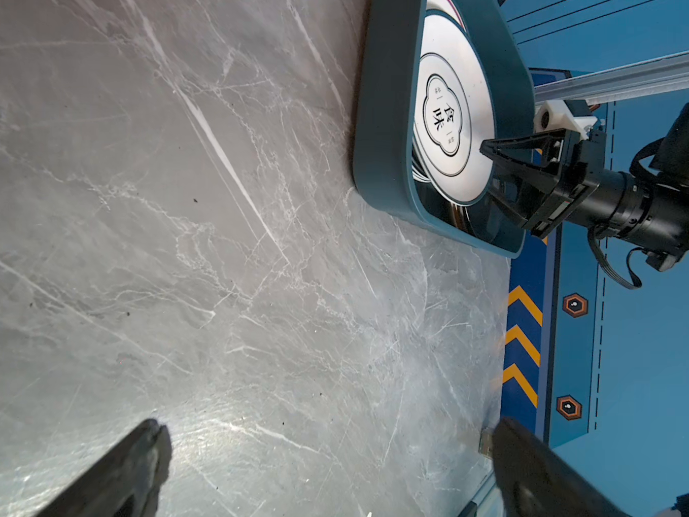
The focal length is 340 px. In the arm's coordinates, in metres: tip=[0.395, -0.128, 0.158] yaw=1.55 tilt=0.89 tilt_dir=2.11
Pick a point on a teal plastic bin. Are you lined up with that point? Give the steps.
Teal plastic bin: at (401, 35)
Where the gripper would land if it went straight down: (138, 333)
Gap right in the image ≈ 0.176 m
Gap up in the image ≈ 0.200 m
Image right, in the arm's axes = (cos(yaw), sin(yaw)) = (cos(1.55), sin(1.55)) = (0.021, 1.000)
Image up, in the arm's axes = (-sin(yaw), cos(yaw)) = (-1.000, 0.021)
Move = gap right * image right + gap up * image up = 0.176 * (0.021, 1.000) + 0.200 * (-1.000, 0.021) = (-0.196, 0.180) m
New position = tip + move = (0.395, -0.128) + (-0.196, 0.180) = (0.199, 0.052) m
Length of the move = sqrt((-0.196)^2 + 0.180^2) = 0.266 m
Lined up (within 0.02 m)? 0.266 >= 0.02, so no
